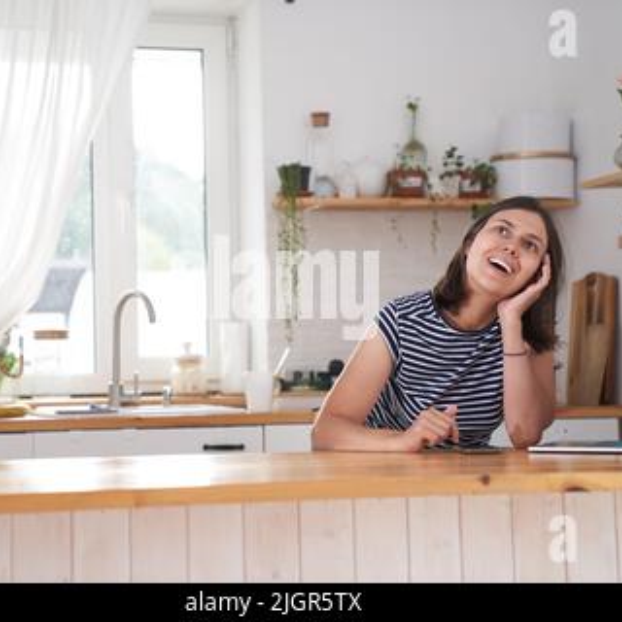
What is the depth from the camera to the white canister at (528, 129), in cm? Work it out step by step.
Edge pixels: (495, 135), (572, 133)
Physical size across the line of sight ≈ 29.5 cm
Apparent size = √((572 − 495)² + (135 − 133)²) = 77 px
Focal length ≈ 1260 px
Distance from the camera = focal length × physical size ÷ apparent size = 1260 × 29.5 ÷ 77 = 482.7 cm
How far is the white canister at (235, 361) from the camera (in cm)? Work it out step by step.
Edge pixels: (234, 319), (234, 393)
Physical size across the line of sight ≈ 28.2 cm
Apparent size = 393 − 319 = 74 px
Distance from the camera = focal length × physical size ÷ apparent size = 1260 × 28.2 ÷ 74 = 480.2 cm
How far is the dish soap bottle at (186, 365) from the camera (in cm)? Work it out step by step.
Edge pixels: (188, 341), (188, 394)
Physical size across the line of sight ≈ 20.1 cm
Apparent size = 394 − 341 = 53 px
Distance from the camera = focal length × physical size ÷ apparent size = 1260 × 20.1 ÷ 53 = 477.8 cm
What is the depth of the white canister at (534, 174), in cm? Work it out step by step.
Edge pixels: (494, 176), (576, 176)
Physical size across the line of sight ≈ 31.3 cm
Apparent size = 576 − 494 = 82 px
Distance from the camera = focal length × physical size ÷ apparent size = 1260 × 31.3 ÷ 82 = 481.0 cm
